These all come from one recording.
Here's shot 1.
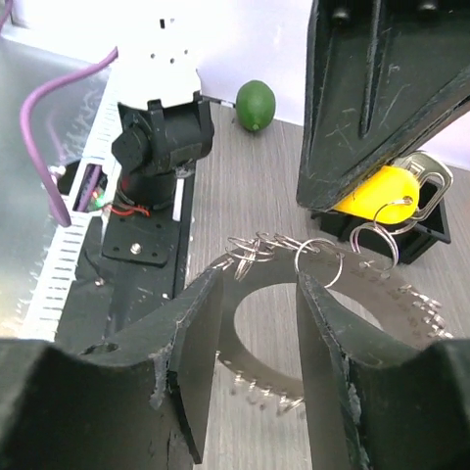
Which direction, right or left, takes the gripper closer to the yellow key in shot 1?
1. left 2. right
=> 2
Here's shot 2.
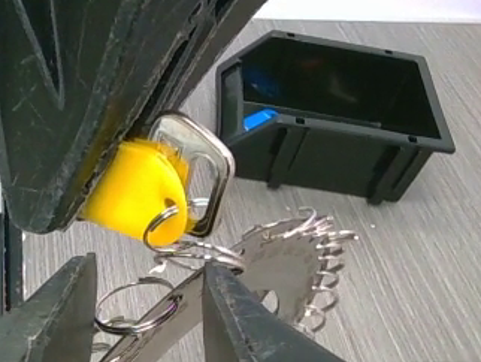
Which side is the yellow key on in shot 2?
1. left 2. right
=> 1
